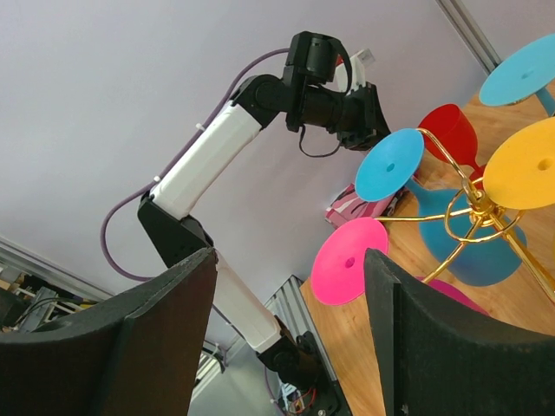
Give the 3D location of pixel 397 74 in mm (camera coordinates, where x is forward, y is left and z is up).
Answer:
(843, -280, 311)

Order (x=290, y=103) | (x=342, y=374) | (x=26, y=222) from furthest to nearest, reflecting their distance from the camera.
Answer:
(x=26, y=222) → (x=342, y=374) → (x=290, y=103)

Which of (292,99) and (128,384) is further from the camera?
(292,99)

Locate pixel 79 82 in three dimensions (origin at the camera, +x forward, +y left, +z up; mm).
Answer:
(737, 378, 241)

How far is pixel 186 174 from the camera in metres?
0.528

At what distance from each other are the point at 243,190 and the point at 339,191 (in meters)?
0.241

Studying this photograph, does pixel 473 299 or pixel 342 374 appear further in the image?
pixel 342 374

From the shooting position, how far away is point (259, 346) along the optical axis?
0.639 m

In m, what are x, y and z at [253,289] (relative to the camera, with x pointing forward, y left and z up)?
(1.000, 0.061, -0.218)

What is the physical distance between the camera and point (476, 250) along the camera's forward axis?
0.338 metres

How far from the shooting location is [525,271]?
513mm

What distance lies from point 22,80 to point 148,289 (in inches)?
31.58

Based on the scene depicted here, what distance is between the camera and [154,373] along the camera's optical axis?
0.090 meters

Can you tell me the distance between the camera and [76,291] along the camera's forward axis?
34.60 inches

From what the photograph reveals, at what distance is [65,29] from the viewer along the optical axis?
2.296 ft

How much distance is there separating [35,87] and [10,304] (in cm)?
41.7

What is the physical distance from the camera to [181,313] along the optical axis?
10.7 cm

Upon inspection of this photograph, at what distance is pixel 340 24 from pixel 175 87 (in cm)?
36.9

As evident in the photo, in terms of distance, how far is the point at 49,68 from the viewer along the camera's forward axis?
72.1 centimetres

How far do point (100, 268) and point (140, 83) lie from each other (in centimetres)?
43.5

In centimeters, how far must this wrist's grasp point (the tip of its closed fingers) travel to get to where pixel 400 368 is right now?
6.8

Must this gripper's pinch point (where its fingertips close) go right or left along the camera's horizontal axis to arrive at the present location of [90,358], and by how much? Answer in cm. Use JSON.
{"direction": "left", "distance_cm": 3.6}

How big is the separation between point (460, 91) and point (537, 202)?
79.4 cm

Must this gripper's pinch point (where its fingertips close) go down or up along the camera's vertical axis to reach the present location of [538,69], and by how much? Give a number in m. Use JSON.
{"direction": "up", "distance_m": 0.121}

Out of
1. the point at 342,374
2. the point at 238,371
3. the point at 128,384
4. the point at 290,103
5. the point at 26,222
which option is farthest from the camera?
the point at 238,371

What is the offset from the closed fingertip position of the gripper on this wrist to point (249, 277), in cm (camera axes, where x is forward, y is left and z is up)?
(83.2, 7.6, -16.3)

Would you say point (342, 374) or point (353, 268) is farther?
point (342, 374)
